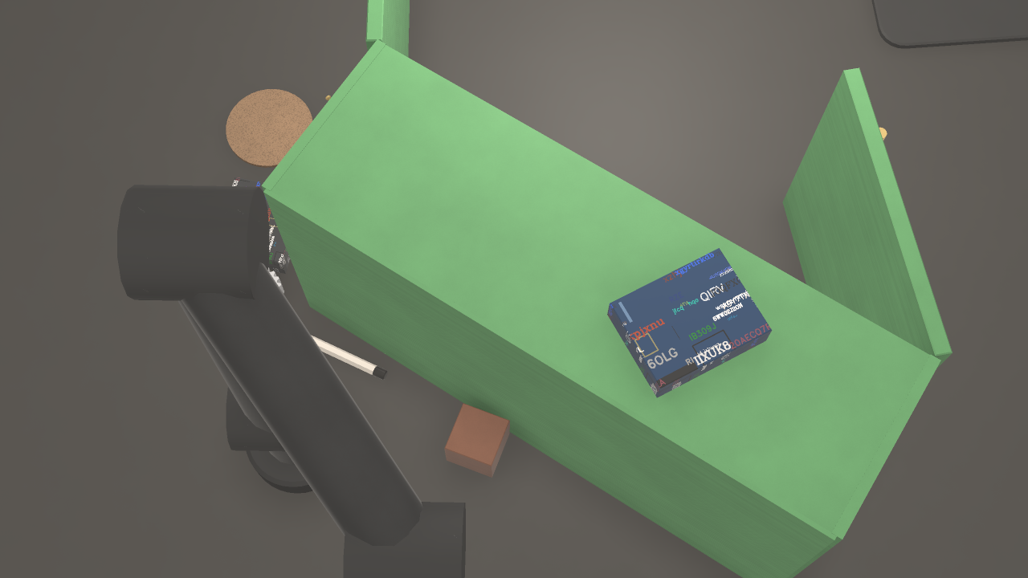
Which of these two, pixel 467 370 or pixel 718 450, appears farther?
pixel 467 370

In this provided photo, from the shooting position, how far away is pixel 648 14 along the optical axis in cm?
142.1

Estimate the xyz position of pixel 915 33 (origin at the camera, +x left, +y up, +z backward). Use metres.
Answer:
(-0.433, 0.276, -1.403)

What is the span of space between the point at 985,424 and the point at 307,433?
0.720 meters

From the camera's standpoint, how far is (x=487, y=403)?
1.207 meters

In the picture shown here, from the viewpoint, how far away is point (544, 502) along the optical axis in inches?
48.23

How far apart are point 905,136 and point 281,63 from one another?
66.8 centimetres

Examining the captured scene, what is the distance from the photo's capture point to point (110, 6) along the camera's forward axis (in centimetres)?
142.2

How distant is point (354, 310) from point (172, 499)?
0.823 feet

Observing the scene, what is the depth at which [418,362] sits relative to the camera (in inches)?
48.38

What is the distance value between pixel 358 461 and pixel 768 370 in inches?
13.13

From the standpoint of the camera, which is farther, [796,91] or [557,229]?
[796,91]

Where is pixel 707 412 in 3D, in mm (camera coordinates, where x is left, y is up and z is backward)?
(-147, -93, -984)

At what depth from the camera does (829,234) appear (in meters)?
1.205

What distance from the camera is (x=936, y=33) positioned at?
4.602ft

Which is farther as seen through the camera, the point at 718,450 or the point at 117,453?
the point at 117,453

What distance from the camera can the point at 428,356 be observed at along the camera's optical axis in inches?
46.77
